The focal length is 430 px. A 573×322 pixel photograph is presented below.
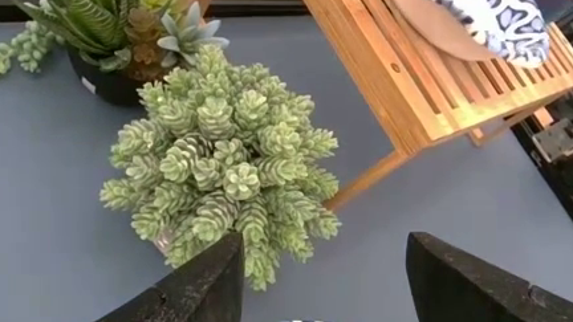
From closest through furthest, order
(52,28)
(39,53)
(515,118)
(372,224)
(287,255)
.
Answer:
(52,28), (39,53), (287,255), (372,224), (515,118)

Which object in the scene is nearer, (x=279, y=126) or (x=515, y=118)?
(x=279, y=126)

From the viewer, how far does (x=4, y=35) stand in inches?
13.67

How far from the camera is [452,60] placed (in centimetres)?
34.8

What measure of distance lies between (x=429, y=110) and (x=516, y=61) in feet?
0.24

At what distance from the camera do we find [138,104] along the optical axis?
36.3cm

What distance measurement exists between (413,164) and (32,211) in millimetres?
418

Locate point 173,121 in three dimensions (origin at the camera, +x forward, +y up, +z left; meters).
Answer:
(0.247, 0.023, 0.065)

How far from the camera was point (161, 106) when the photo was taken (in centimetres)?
27.0

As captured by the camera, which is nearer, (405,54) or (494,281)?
(494,281)

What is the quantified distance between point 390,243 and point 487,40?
24.0cm

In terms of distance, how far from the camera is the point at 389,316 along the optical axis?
40.7 centimetres

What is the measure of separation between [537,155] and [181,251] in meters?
0.66

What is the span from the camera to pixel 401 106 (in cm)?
28.7

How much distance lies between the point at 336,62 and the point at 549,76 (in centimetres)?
24.3

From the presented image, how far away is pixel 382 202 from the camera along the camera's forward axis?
481 millimetres

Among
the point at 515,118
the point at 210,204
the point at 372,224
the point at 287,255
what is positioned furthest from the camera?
the point at 515,118

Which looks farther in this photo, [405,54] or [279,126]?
[405,54]

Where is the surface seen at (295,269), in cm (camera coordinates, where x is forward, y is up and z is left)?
(38.1, -9.7, -0.8)

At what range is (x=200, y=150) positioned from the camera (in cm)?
24.4

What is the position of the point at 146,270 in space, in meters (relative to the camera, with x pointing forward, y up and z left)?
(0.316, -0.082, 0.104)

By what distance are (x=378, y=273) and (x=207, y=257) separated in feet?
1.21

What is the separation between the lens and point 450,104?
32.0cm
